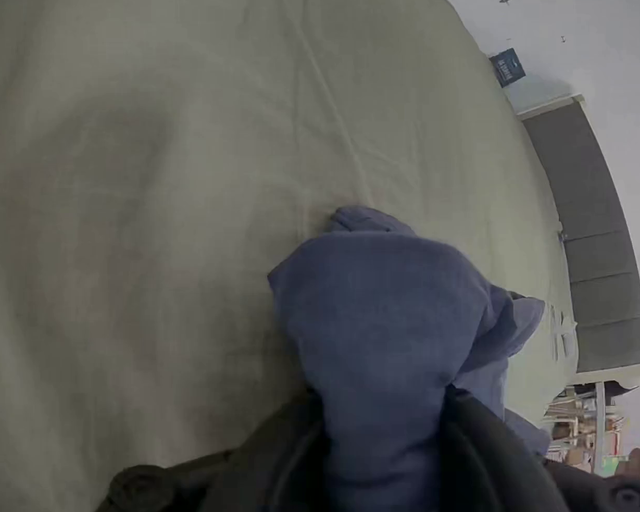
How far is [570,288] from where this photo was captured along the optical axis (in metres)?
0.78

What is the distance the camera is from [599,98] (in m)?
0.73

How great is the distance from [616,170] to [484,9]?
127.4 cm

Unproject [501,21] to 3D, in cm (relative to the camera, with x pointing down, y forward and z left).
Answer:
(-79.3, 63.6, -53.8)

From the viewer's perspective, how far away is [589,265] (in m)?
0.75

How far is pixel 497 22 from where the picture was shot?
2.119 feet

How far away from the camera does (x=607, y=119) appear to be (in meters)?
0.79

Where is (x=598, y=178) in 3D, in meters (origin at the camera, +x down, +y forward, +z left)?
(-0.329, 0.789, -1.098)

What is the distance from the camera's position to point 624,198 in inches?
44.06

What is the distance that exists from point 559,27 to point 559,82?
0.26 meters

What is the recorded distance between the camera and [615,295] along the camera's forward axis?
2.131 feet

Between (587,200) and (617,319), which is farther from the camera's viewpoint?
(587,200)

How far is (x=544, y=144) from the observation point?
1.01 metres

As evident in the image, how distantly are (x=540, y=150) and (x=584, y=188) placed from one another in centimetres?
28.6

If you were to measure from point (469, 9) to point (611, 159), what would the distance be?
1.18 metres

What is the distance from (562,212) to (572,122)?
46.8 cm

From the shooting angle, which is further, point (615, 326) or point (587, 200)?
point (587, 200)

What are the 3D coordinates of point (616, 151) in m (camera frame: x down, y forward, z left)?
(-0.573, 0.925, -1.501)

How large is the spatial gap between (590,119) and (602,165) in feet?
0.85

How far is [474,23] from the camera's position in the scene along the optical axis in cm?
68.2
